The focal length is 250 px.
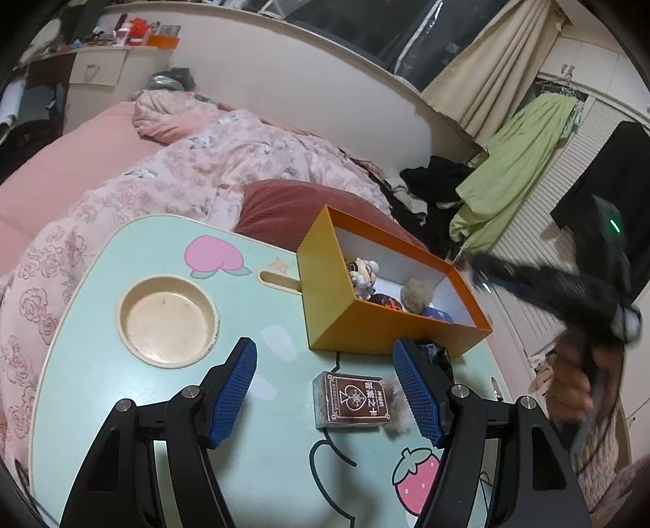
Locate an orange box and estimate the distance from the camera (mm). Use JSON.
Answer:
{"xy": [366, 329], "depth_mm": 198}

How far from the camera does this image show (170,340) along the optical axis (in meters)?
0.151

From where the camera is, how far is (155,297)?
0.164 meters

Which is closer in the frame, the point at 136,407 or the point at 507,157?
the point at 136,407

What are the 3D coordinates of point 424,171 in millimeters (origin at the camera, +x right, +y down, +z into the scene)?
(546, -578, 1216)

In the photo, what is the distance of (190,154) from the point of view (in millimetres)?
490

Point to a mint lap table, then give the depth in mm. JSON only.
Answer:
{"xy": [264, 467], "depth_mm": 121}

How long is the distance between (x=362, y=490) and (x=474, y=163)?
5.001 feet

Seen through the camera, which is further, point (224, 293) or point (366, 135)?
point (366, 135)

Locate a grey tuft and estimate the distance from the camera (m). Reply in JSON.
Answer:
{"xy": [396, 418], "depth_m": 0.192}

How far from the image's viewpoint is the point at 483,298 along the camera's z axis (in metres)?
1.000

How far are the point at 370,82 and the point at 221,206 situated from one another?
3.628ft

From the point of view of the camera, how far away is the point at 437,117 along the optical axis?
109.6 centimetres

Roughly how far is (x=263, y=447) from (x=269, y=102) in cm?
137.8

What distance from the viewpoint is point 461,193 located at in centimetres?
100.6

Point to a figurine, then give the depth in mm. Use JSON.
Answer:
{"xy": [364, 276], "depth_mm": 282}

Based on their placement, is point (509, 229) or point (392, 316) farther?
point (509, 229)

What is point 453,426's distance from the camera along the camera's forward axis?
59 millimetres

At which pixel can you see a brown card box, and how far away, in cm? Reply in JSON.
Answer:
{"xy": [352, 400], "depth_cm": 16.8}

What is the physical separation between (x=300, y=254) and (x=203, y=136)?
0.515 meters

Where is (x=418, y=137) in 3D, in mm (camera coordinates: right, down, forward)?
(529, -790, 1188)

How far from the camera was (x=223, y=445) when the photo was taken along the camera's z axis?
4.68 inches
